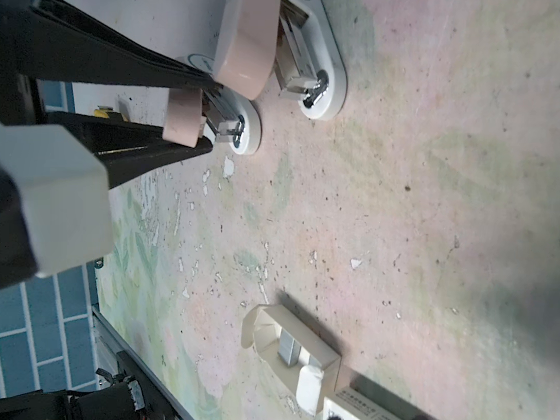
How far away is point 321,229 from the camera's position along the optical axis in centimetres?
17.9

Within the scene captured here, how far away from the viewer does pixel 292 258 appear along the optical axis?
20.3cm

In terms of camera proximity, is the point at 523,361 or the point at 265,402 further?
the point at 265,402

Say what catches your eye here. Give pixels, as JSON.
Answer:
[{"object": "larger stapler", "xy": [281, 35]}]

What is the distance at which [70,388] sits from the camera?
2.435 feet

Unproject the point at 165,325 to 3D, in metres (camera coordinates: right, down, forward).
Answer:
(-0.114, 0.116, 0.404)

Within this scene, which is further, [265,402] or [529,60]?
[265,402]

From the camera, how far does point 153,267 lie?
421 mm

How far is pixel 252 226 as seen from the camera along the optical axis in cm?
23.6

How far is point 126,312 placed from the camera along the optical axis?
541 mm

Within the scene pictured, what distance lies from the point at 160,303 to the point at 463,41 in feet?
1.263

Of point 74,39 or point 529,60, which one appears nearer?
point 529,60

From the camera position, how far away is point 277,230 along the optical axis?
0.699 feet

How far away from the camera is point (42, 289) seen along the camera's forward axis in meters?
0.715

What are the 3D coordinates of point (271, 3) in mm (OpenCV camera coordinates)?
(-1, -77, 150)

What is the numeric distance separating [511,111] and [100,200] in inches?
4.54

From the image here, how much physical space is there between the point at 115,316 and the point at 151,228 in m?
0.264

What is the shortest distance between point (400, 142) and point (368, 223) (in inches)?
1.43
